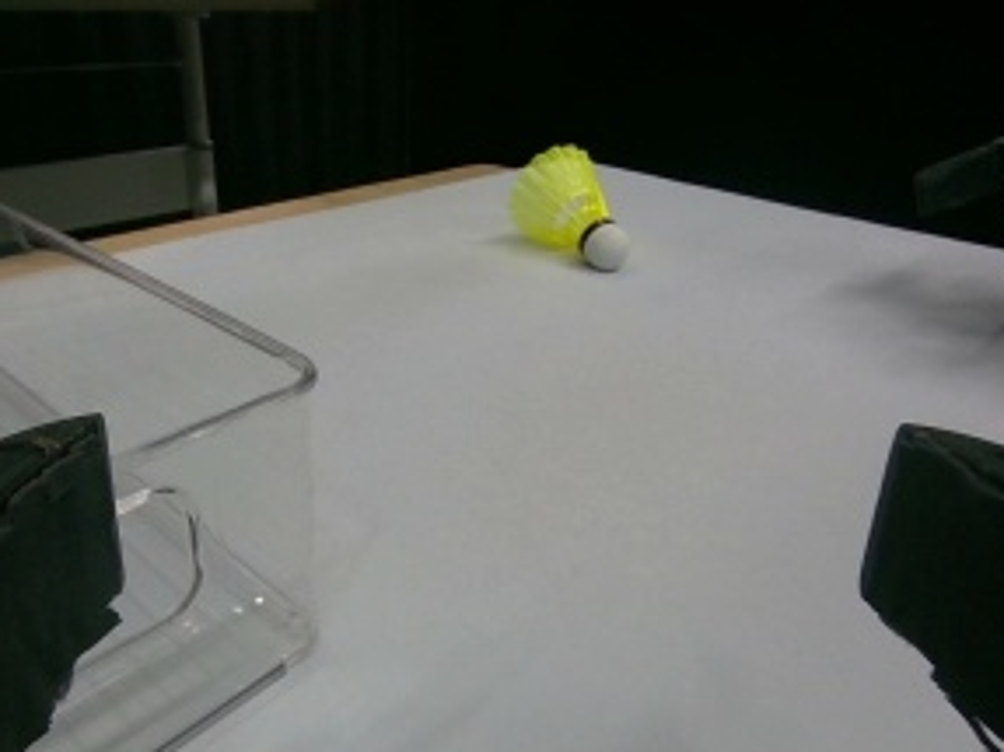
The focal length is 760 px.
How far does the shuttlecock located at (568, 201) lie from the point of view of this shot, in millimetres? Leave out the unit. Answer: 461
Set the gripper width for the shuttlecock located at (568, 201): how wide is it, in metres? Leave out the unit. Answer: 0.057
